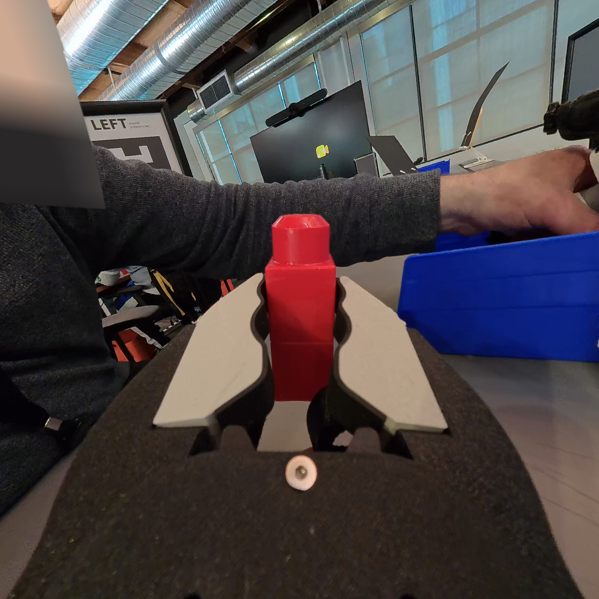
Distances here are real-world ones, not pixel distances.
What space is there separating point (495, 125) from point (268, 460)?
17.464 feet

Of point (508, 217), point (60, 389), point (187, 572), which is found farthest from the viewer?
point (60, 389)

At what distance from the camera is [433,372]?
75 mm

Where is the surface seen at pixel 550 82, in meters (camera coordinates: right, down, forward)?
(3.300, -2.852, 3.308)

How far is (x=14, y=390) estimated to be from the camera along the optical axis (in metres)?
0.240

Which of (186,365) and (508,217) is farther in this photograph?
(508,217)

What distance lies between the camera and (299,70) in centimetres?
422.9

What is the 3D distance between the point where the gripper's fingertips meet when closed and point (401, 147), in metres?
1.596

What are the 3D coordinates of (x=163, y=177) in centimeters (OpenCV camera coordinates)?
(-16.6, -14.9, 30.6)

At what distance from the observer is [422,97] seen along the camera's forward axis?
3.874m

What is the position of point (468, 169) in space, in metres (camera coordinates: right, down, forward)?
(1.158, -0.891, 1.722)

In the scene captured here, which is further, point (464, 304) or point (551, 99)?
point (551, 99)

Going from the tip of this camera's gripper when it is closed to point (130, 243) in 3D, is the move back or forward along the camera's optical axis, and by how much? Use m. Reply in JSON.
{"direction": "forward", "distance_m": 0.171}

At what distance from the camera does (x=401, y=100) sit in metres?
3.977

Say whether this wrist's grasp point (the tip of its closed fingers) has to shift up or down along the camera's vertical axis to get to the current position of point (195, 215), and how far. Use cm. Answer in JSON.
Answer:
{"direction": "up", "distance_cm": 9.3}

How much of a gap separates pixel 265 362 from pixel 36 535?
0.271 m

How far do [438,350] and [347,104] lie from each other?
12.262ft

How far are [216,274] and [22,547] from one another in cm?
29.6

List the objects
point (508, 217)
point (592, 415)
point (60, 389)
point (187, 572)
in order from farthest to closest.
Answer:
1. point (60, 389)
2. point (508, 217)
3. point (592, 415)
4. point (187, 572)

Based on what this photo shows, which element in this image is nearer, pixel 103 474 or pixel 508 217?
pixel 103 474

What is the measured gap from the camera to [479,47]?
11.174 ft

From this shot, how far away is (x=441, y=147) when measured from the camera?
13.348 feet

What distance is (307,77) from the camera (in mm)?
4231

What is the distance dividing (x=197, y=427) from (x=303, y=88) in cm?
563.1

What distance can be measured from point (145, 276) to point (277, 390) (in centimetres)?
182.9

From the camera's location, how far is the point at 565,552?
10.8 cm

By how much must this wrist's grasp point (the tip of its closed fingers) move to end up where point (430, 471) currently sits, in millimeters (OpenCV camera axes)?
(25, 45, -93)
